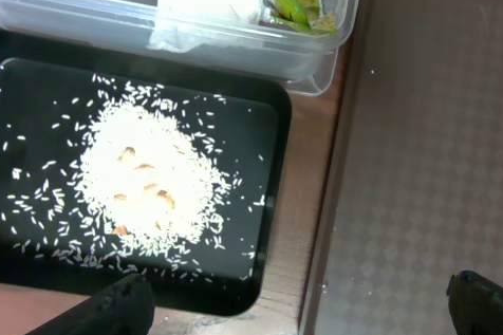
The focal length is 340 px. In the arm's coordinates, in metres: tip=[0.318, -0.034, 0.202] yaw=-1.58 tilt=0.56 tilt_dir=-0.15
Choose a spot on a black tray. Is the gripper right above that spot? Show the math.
Black tray: pixel (24, 73)
Where the gripper would land: (275, 230)
Gap right in the image ~ -0.224 m
Gap up in the image ~ 0.136 m
Image right, in the arm's axes = (cos(yaw), sin(yaw)) = (cos(-1.58), sin(-1.58)) = (-0.009, -1.000)
Image up, in the arm's axes = (-sin(yaw), cos(yaw)) = (1.000, -0.009)
Move = gap right * image right + gap up * image up = -0.224 * (-0.009, -1.000) + 0.136 * (1.000, -0.009) = (0.138, 0.223) m
Goal = tip + move = (0.318, -0.034) + (0.138, 0.223) = (0.456, 0.189) m
Distance to move = sqrt(0.138**2 + 0.223**2) = 0.262 m
Lined up (within 0.02 m)? 0.262 >= 0.02, so no
